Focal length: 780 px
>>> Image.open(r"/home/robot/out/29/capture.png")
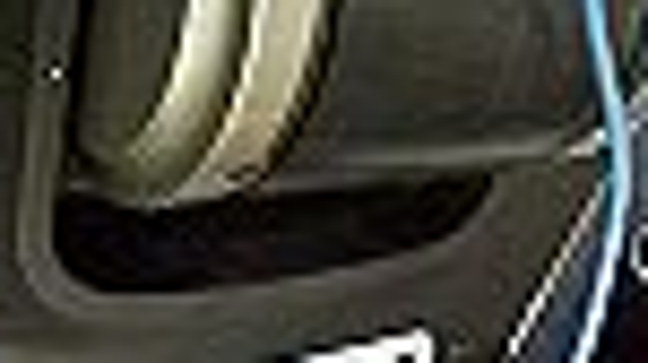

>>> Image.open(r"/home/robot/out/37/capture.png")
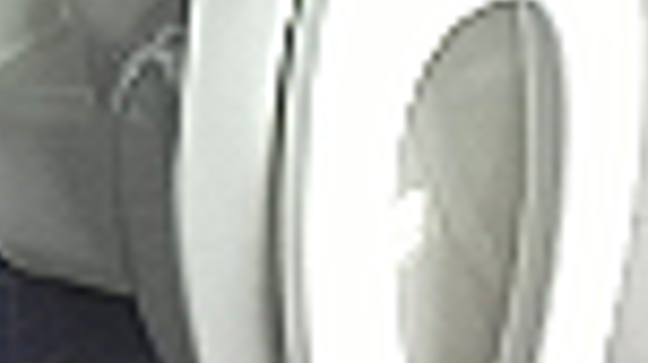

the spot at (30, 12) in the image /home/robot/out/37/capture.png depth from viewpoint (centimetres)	61
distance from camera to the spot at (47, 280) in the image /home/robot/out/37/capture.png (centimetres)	73
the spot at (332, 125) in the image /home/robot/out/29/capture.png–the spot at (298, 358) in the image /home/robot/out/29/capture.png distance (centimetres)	17
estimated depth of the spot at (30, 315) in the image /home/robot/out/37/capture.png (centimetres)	72
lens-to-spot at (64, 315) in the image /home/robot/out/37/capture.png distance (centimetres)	75
